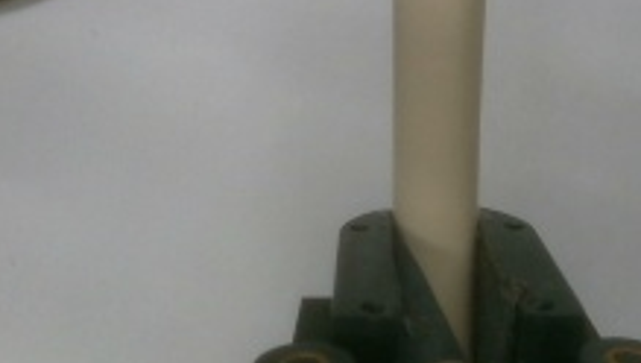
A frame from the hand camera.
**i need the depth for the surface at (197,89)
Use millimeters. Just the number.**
198

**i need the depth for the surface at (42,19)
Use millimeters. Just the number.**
222

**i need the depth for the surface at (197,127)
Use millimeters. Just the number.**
193

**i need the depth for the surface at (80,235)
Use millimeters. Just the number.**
187

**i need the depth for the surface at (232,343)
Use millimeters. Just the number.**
165

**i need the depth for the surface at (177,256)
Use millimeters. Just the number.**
178

